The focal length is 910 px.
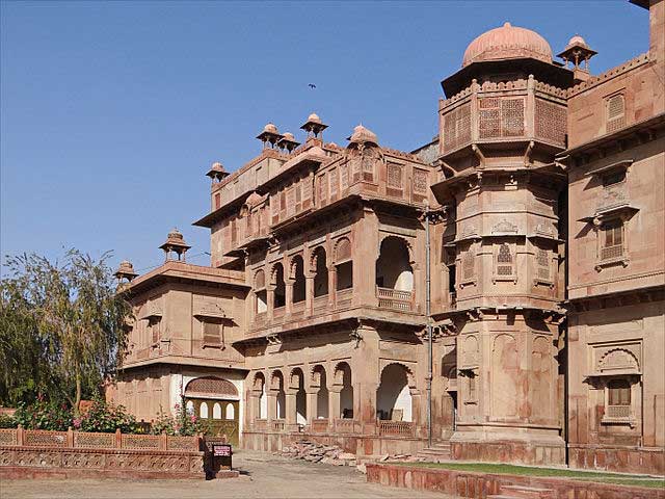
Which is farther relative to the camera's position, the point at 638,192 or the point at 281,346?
the point at 281,346

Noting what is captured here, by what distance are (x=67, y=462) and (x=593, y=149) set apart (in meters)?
16.6

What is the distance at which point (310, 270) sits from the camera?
124 feet

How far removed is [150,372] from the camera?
4353 cm

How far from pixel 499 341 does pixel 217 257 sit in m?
24.2

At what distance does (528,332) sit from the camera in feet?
92.8

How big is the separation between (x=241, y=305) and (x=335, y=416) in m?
10.3

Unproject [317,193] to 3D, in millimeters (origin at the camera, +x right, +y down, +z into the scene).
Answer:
(-615, -2268, 37250)

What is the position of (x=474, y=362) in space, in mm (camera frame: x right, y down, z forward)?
(4428, 3520, 28500)

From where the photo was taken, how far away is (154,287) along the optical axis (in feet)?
144

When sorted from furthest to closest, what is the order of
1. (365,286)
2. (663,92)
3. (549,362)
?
(365,286) > (549,362) > (663,92)

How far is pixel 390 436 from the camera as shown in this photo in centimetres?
3328

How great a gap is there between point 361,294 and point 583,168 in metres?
10.3

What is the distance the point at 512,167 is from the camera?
93.4ft

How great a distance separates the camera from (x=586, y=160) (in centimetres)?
2662

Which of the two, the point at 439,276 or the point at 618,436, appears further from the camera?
the point at 439,276

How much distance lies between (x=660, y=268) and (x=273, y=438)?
811 inches

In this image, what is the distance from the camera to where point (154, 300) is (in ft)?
143

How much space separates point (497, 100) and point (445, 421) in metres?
12.0

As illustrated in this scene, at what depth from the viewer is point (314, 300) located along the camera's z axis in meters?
37.4

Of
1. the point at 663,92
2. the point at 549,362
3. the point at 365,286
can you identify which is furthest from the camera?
the point at 365,286

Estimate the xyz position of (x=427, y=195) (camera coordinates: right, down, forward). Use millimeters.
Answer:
(3707, -2087, 35594)
